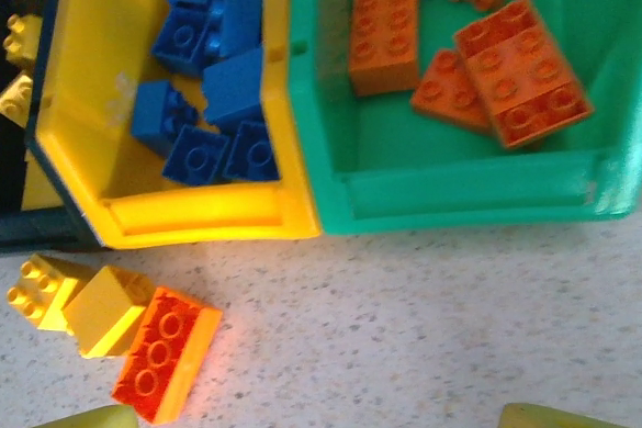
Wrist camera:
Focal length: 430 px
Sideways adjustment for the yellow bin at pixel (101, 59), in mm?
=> 109 mm left
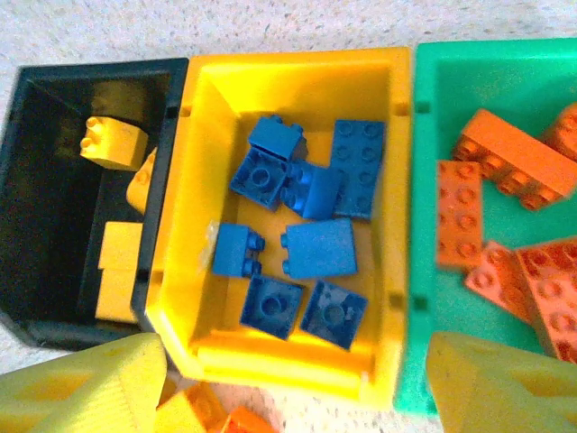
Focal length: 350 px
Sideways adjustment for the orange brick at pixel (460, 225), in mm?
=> 92 mm right
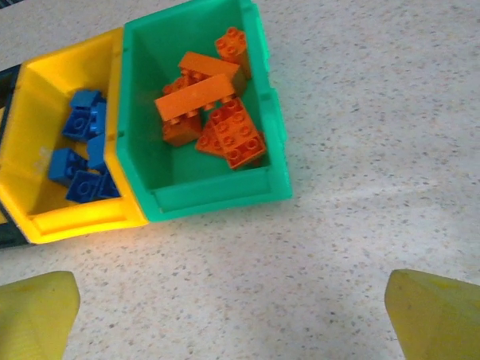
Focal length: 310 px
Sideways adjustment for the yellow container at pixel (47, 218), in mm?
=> 159 mm left
